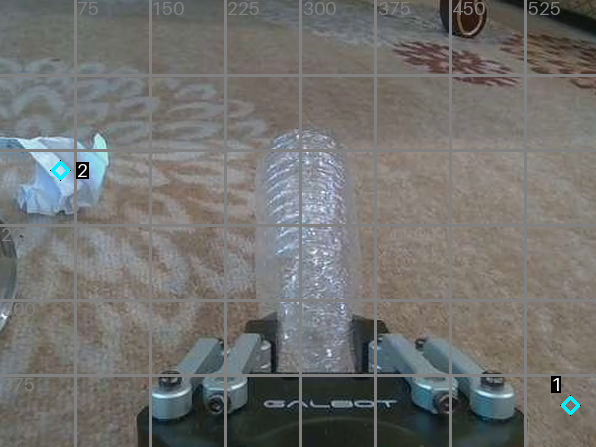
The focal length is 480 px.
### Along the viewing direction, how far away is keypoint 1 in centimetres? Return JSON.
{"value_cm": 25.7}

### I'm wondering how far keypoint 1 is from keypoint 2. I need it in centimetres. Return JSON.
{"value_cm": 32.5}

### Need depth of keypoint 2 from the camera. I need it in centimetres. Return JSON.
{"value_cm": 30.0}

